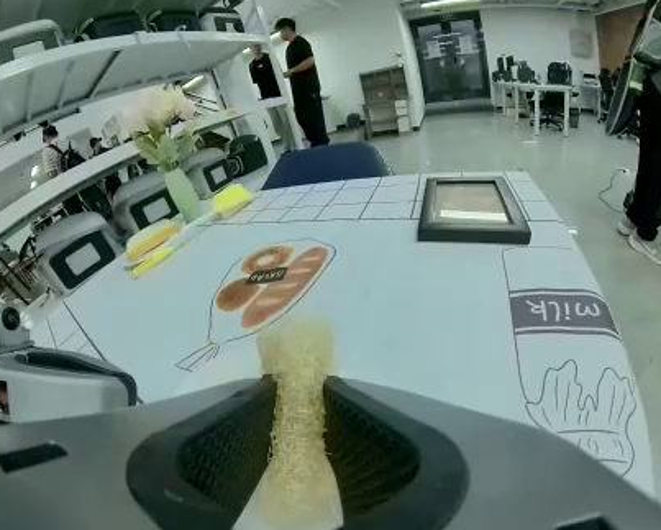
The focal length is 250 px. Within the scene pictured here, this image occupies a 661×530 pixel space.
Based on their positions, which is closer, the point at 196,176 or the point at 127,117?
the point at 127,117

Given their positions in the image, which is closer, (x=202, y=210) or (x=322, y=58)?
(x=202, y=210)

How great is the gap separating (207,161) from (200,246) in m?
1.07

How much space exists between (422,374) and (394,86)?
508.1 cm

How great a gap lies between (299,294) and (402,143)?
4090 mm

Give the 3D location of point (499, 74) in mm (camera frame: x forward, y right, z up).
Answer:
(3580, 3327, 3547)

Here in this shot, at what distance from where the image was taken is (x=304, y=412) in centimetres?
10.0

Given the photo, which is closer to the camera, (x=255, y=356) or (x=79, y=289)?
(x=255, y=356)

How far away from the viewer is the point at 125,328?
0.25 metres

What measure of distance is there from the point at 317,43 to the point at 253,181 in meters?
4.39

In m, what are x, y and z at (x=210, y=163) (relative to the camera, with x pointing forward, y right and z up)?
(1.214, -0.657, 0.569)

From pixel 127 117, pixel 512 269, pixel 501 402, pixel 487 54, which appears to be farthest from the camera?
pixel 487 54

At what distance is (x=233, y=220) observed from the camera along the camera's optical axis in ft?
1.46

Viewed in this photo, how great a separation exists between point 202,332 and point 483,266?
10.64 inches

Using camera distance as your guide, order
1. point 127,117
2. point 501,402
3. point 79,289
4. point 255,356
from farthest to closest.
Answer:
point 79,289 > point 127,117 > point 255,356 > point 501,402

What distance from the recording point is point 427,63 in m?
4.13

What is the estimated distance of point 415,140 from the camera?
12.086 feet

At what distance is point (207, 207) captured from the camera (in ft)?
1.77

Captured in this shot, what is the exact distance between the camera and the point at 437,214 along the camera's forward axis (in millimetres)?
277

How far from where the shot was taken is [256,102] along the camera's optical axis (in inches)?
48.71

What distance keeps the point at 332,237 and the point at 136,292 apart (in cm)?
30.6

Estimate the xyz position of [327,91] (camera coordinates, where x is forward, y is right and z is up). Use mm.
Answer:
(4248, 6, 3400)

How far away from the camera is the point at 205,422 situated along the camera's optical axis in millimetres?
59
